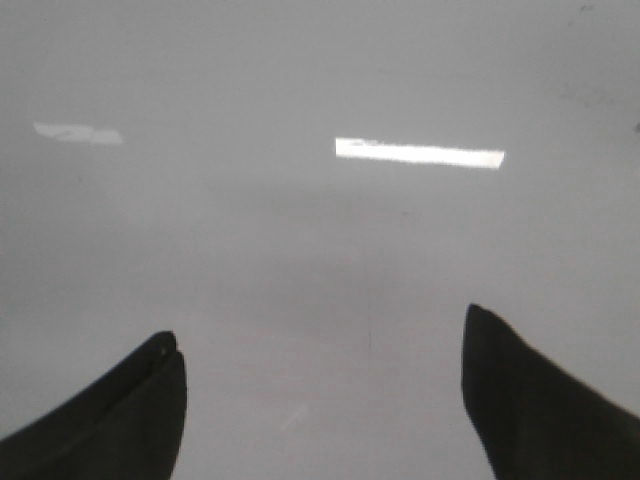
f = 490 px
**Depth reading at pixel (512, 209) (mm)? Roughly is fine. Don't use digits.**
three hundred forty-two millimetres

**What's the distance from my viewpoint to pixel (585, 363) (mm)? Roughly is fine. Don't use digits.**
three hundred forty-nine millimetres

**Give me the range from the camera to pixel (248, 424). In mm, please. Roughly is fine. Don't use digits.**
three hundred eighty-six millimetres

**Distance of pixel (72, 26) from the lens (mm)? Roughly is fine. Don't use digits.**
three hundred sixty-six millimetres

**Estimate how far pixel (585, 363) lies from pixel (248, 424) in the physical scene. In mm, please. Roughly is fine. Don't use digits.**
two hundred fifty-one millimetres

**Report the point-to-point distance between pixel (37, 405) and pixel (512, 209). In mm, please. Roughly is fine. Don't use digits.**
three hundred ninety-eight millimetres

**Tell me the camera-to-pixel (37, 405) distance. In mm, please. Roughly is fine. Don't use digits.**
four hundred two millimetres

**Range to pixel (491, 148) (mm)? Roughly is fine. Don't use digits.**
three hundred thirty-nine millimetres

